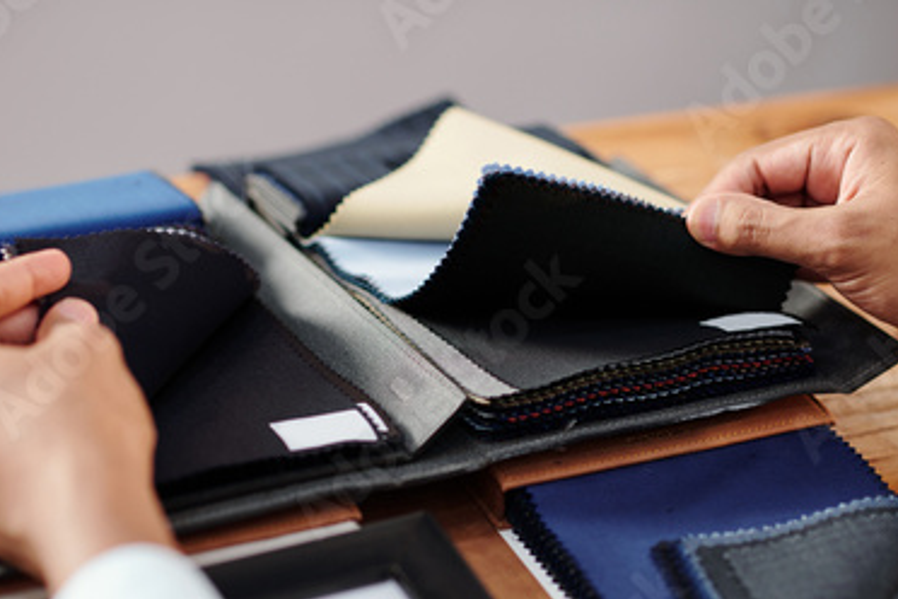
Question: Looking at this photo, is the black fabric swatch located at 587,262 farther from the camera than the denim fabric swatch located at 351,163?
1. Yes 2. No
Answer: 2. No

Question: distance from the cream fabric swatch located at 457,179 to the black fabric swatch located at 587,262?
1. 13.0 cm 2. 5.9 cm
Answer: 1. 13.0 cm

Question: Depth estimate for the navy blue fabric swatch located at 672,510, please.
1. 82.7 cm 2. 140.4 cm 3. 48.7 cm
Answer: 1. 82.7 cm

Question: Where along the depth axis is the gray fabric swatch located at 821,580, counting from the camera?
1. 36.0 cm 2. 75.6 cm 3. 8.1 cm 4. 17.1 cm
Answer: 2. 75.6 cm

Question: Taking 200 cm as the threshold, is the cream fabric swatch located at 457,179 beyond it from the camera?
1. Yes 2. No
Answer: 2. No

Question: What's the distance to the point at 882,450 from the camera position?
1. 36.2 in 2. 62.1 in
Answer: 1. 36.2 in

